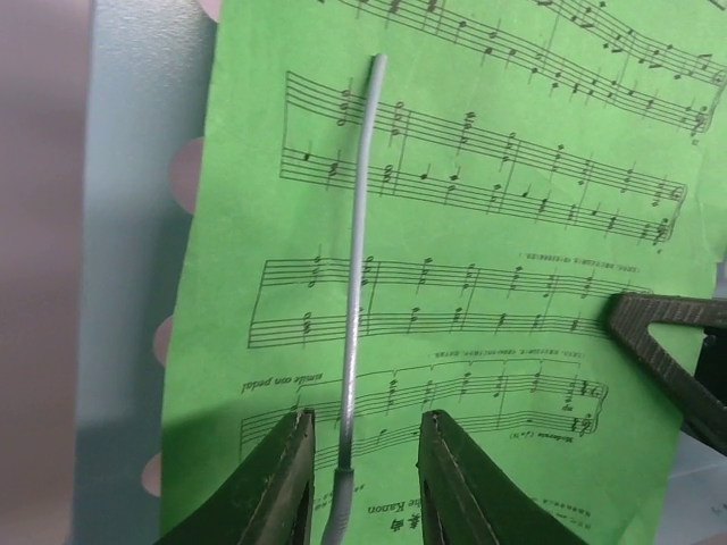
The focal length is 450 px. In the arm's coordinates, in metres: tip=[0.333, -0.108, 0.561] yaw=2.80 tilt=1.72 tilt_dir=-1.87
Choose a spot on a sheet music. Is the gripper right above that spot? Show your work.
Sheet music: at (549, 167)
Where the gripper would land: (359, 459)
Error right in the picture ~ 0.047 m
Error up in the picture ~ 0.069 m
Picture right, in the arm's axes = (cos(yaw), sin(yaw)) = (cos(2.80), sin(2.80)) = (-0.942, 0.335)
Picture up, in the arm's axes = (-sin(yaw), cos(yaw)) = (-0.335, -0.942)
Move = error right * picture right + error up * picture up = 0.047 * (-0.942, 0.335) + 0.069 * (-0.335, -0.942) = (-0.067, -0.049) m
Target = tip + move = (0.333, -0.108) + (-0.067, -0.049) = (0.266, -0.157) m
Length of the move = sqrt((-0.067)**2 + (-0.049)**2) = 0.083 m
Lined up (within 0.02 m)? 0.083 >= 0.02, so no
